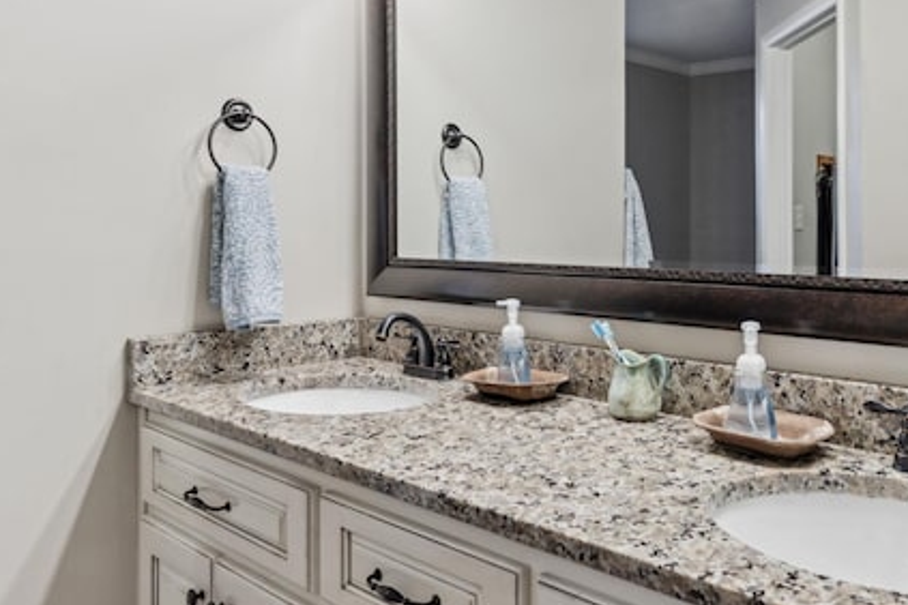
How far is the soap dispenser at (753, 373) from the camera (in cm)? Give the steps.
Opposite edges: (747, 320), (762, 438)
Actual span ≈ 17.9 cm
Apparent span = sqrt((762 - 747)^2 + (438 - 320)^2) = 119 px
Focal length ≈ 790 px
Depth = focal length * actual span / apparent span = 790 * 17.9 / 119 = 118.8 cm
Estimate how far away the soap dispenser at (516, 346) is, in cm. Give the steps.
Opposite edges: (511, 298), (516, 384)
Actual span ≈ 17.0 cm
Apparent span = sqrt((516 - 511)^2 + (384 - 298)^2) = 86 px
Depth = focal length * actual span / apparent span = 790 * 17.0 / 86 = 156.2 cm
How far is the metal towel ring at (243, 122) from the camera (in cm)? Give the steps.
Opposite edges: (204, 138), (277, 138)
Actual span ≈ 16.9 cm
Apparent span = 277 - 204 = 73 px
Depth = focal length * actual span / apparent span = 790 * 16.9 / 73 = 182.9 cm
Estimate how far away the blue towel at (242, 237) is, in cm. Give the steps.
Opposite edges: (246, 166), (246, 329)
Actual span ≈ 36.5 cm
Apparent span = 329 - 166 = 163 px
Depth = focal length * actual span / apparent span = 790 * 36.5 / 163 = 176.9 cm
